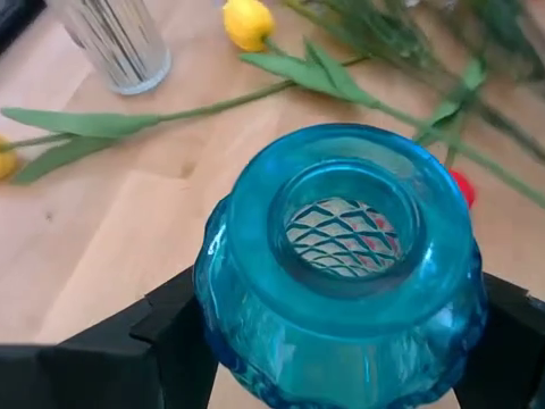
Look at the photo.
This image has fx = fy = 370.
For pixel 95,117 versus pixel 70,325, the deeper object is pixel 95,117.
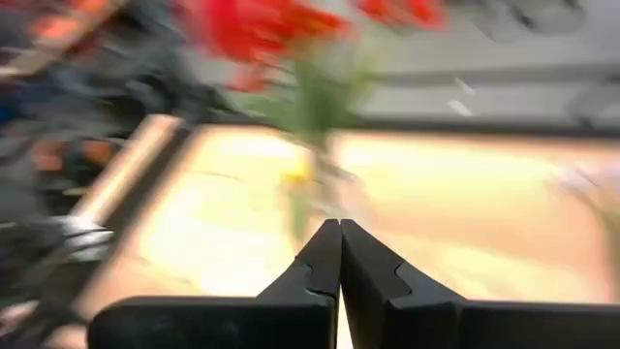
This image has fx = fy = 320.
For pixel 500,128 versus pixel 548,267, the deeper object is pixel 500,128.
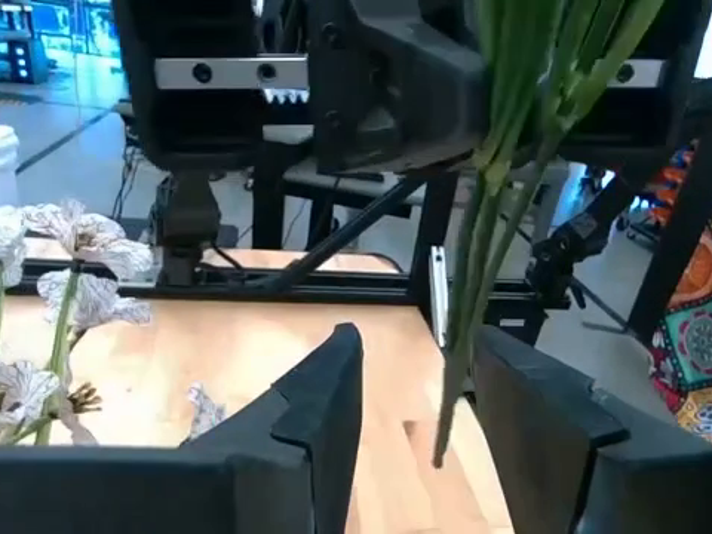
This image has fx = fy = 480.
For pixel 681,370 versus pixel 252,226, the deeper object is pixel 681,370.
